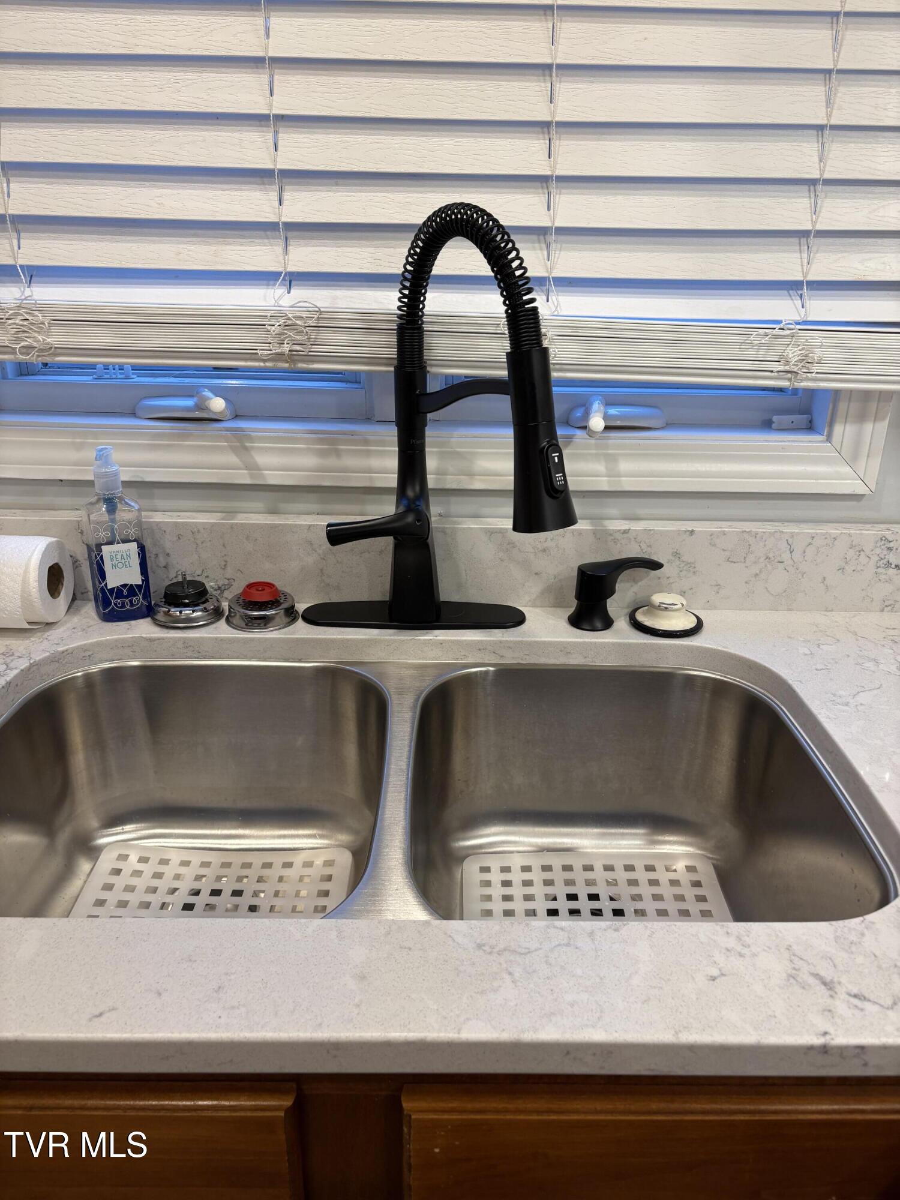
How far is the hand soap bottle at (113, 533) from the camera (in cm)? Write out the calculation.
Edge pixels: (102, 446), (124, 620)
Real size: about 20.0 cm
Size in the image = sqrt((124 - 102)^2 + (620 - 446)^2) = 175 px
Focal length: about 900 px
Depth = focal length * real size / size in the image = 900 * 20.0 / 175 = 102.9 cm
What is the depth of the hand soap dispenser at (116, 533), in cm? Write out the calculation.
Edge pixels: (102, 445), (124, 621)
Real size: about 20.0 cm
Size in the image = sqrt((124 - 102)^2 + (621 - 445)^2) = 177 px
Depth = focal length * real size / size in the image = 900 * 20.0 / 177 = 101.7 cm
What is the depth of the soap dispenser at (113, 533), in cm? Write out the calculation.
Edge pixels: (102, 446), (124, 621)
Real size: about 20.0 cm
Size in the image = sqrt((124 - 102)^2 + (621 - 446)^2) = 176 px
Depth = focal length * real size / size in the image = 900 * 20.0 / 176 = 102.3 cm
